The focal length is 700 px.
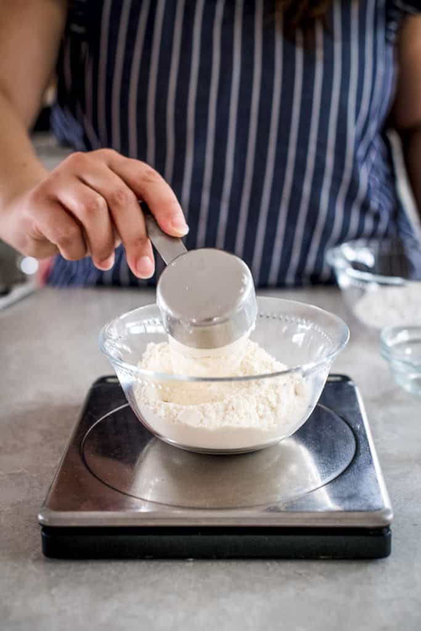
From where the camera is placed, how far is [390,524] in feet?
1.77

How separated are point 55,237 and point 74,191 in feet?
0.21

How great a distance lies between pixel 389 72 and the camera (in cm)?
121

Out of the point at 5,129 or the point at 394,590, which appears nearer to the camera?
the point at 394,590

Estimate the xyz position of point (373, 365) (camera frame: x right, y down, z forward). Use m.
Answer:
(0.21, 0.06, 0.89)

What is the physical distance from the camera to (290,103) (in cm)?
116

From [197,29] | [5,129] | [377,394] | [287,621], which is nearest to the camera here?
[287,621]

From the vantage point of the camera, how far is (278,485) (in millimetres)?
556

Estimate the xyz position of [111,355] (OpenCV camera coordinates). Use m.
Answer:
(-0.09, 0.03, 0.61)

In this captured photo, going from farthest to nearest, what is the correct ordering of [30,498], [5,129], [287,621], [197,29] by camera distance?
[197,29] → [5,129] → [30,498] → [287,621]

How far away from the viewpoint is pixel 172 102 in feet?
3.79

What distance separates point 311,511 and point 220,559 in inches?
3.0

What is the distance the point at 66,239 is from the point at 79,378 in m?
0.20

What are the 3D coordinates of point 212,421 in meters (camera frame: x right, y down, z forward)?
(0.00, 0.09, 0.57)

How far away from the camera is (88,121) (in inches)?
47.7

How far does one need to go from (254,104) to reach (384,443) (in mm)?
668

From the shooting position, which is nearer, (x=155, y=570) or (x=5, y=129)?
(x=155, y=570)

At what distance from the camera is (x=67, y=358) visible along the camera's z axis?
0.93 m

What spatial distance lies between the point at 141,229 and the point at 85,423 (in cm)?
19

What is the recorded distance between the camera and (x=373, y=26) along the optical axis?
116 centimetres

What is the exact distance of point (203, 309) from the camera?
59 cm

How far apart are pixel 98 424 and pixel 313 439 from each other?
0.21m

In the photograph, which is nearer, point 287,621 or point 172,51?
point 287,621
